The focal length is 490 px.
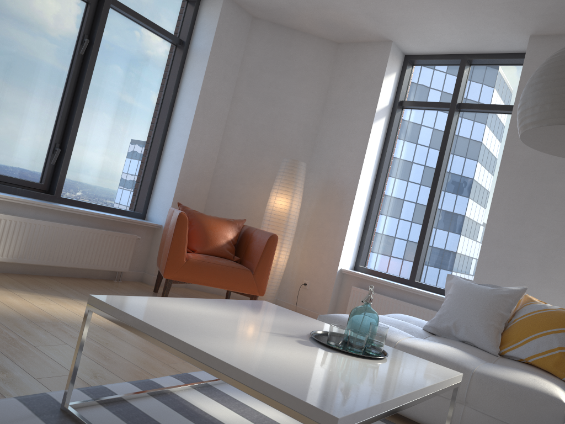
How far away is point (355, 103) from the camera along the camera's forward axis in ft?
17.0

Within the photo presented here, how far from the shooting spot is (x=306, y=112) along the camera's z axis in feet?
17.6

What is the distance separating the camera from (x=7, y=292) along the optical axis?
10.8 ft

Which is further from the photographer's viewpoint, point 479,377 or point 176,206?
point 176,206

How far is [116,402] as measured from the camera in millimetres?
1977

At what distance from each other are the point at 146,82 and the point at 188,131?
66cm

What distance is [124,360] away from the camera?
2529 mm

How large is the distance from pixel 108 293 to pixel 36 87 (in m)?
1.82

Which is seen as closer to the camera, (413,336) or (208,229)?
(413,336)

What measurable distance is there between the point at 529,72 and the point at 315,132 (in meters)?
2.15

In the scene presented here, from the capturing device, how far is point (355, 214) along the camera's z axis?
5061 millimetres

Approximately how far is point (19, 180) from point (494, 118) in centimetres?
436

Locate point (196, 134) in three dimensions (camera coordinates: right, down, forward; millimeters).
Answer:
(-868, -779, 4950)

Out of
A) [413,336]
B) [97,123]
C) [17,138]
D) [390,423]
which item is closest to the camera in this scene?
[390,423]

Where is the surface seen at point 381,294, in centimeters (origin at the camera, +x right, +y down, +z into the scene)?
(96, 80, 477)

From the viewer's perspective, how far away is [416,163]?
203 inches

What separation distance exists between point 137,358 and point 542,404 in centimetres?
199

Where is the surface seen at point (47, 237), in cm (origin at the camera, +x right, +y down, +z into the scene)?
(-190, 20, 395)

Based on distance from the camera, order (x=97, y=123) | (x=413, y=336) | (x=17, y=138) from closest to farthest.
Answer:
(x=413, y=336), (x=17, y=138), (x=97, y=123)

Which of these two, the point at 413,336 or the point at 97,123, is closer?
the point at 413,336

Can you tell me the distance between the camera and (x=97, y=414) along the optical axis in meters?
1.83

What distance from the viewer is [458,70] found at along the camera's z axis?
16.2 feet

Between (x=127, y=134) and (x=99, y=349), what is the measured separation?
109 inches
